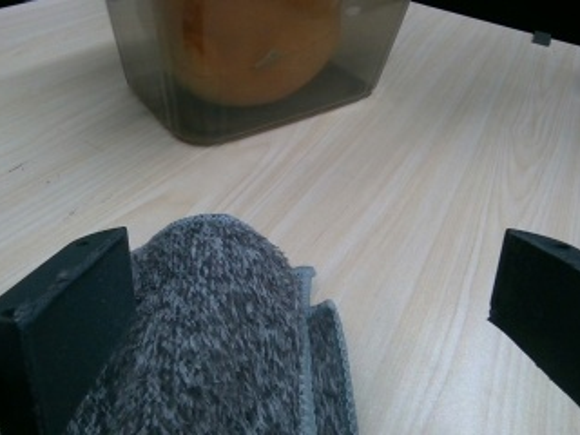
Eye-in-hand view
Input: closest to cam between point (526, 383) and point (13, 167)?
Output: Point (526, 383).
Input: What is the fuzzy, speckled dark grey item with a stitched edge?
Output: It is a folded cloth.
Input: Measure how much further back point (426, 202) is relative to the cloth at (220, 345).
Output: 0.132 meters.
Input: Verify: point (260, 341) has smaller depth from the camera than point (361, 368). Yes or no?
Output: Yes.
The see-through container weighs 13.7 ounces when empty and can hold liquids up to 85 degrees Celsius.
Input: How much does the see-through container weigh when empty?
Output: 13.7 ounces
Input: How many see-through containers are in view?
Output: There is one see-through container.
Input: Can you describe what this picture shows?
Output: A folded, speckled grey cloth lies between two dark gripper fingers on a light wooden table, with a see-through container holding a rounded orange-brown object behind it.
